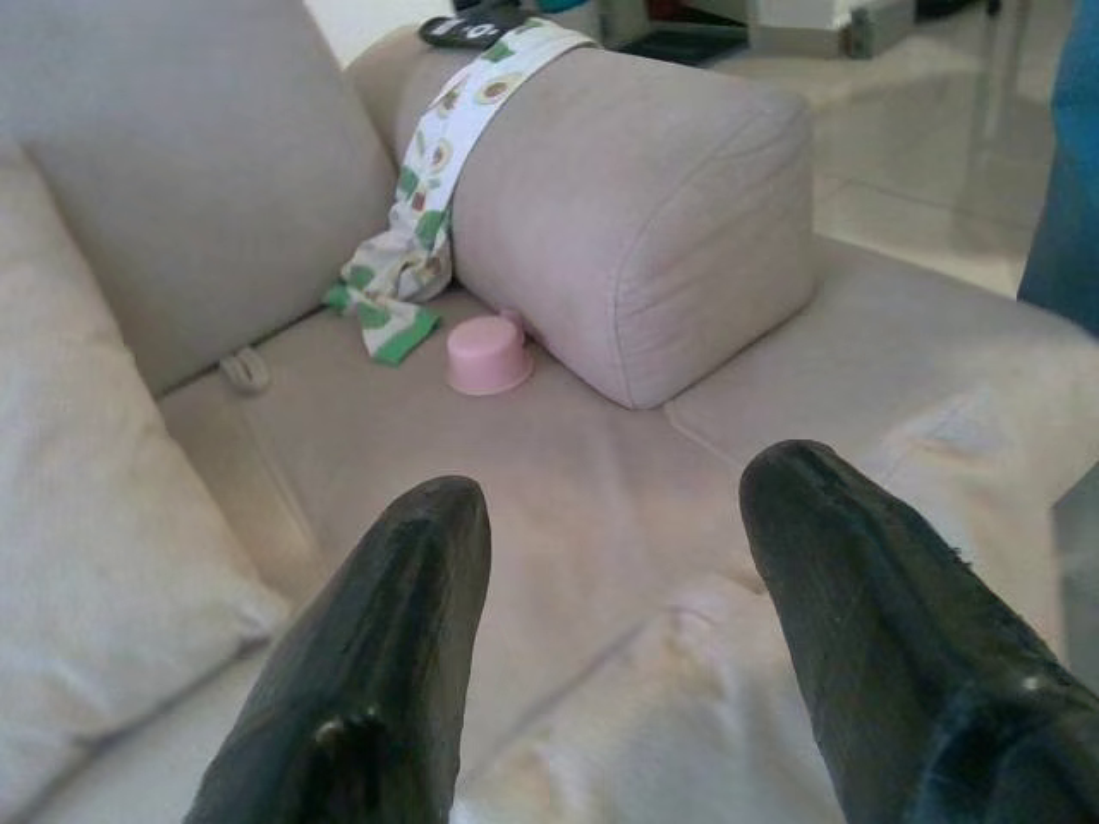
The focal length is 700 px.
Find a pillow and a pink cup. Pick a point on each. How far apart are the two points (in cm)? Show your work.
Pillow: pixel (131, 591), depth ≈ 42.1 cm
Pink cup: pixel (490, 361), depth ≈ 61.2 cm
Offset in the image plane ≈ 25.3 cm
Depth offset = 61.2 - 42.1 = 19.1 cm
Total distance = √(offset in the image plane² + depth offset²) = √(25.3² + 19.1²) = 31.7 cm
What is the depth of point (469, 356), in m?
0.614
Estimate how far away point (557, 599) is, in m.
0.457
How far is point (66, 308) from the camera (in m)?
0.543
